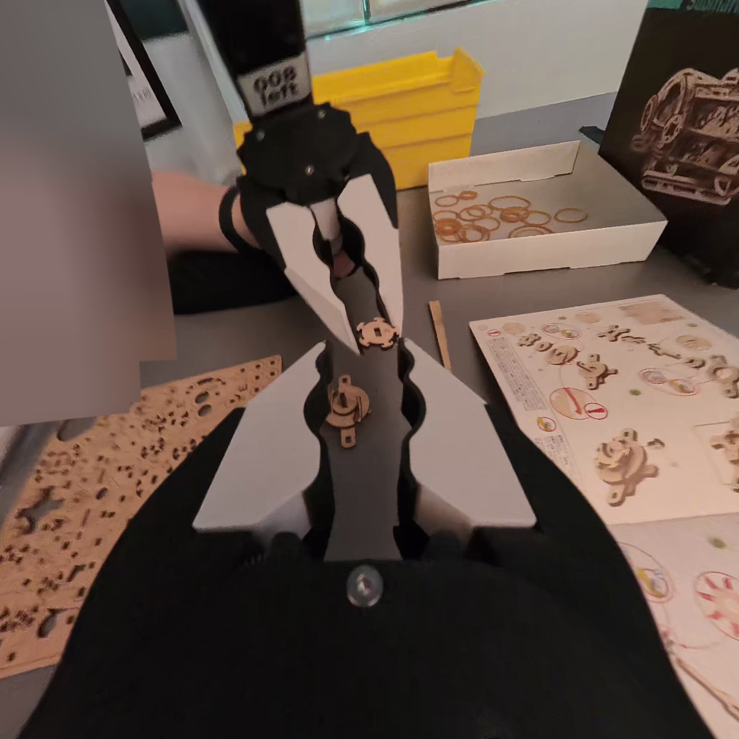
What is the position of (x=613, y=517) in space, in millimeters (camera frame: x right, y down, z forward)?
(115, 69, 146)

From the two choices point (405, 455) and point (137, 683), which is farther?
point (405, 455)

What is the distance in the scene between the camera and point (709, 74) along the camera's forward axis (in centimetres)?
20.8

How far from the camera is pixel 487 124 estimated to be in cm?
52.5

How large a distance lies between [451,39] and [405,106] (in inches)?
97.01

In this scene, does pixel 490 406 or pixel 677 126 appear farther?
pixel 677 126

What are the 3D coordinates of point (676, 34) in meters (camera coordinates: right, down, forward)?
(0.223, -0.243, 0.225)

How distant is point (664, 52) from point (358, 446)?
0.373 metres

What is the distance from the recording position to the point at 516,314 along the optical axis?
0.242 meters

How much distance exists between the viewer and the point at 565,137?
1.444 feet

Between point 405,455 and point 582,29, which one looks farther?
point 582,29

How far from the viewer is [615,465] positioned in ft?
0.490

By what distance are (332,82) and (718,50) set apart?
455 mm

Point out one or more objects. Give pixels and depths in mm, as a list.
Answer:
- punched wooden part sheet [80, 480]: 208 mm
- black product box [679, 120]: 232 mm
- small wooden sub-assembly [346, 408]: 193 mm
- disc [378, 334]: 171 mm
- yellow bin [420, 120]: 349 mm
- open instruction booklet [599, 400]: 169 mm

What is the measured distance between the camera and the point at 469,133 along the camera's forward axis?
0.358m

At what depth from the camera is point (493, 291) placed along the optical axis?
26.4cm

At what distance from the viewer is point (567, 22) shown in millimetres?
1907

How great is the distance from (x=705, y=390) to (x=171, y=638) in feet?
0.777
